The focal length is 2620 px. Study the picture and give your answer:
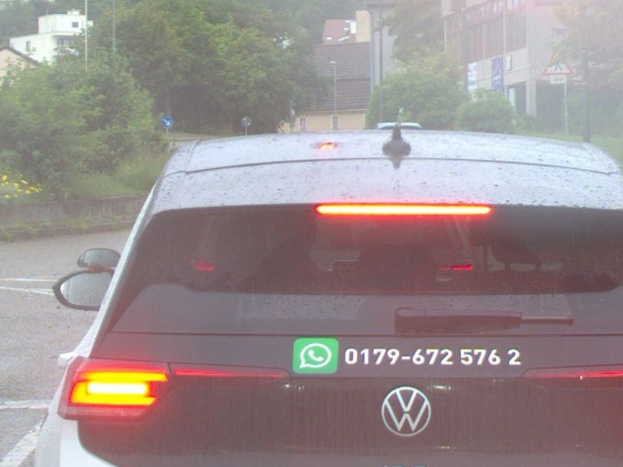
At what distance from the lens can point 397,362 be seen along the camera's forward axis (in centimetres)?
574

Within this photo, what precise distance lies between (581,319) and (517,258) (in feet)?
0.73

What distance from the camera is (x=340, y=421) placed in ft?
19.0

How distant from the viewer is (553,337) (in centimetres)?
578

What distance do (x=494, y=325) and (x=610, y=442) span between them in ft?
1.18

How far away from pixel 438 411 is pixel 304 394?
0.98 ft

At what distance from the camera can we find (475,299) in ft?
19.1

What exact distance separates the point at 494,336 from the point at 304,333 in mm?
420

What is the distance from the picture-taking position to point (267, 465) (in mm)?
5758

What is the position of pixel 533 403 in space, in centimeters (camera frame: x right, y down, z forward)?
(49, 38, 581)

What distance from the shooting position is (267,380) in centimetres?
577

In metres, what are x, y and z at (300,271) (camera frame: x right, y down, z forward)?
(-0.02, 0.08, 5.83)

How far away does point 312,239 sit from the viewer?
5.92m

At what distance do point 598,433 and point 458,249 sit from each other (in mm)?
524

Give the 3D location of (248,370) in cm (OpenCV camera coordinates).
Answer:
(-14, 30, 581)

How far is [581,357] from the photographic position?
5941 mm

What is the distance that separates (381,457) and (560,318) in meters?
0.52

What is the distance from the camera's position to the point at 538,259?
585 centimetres
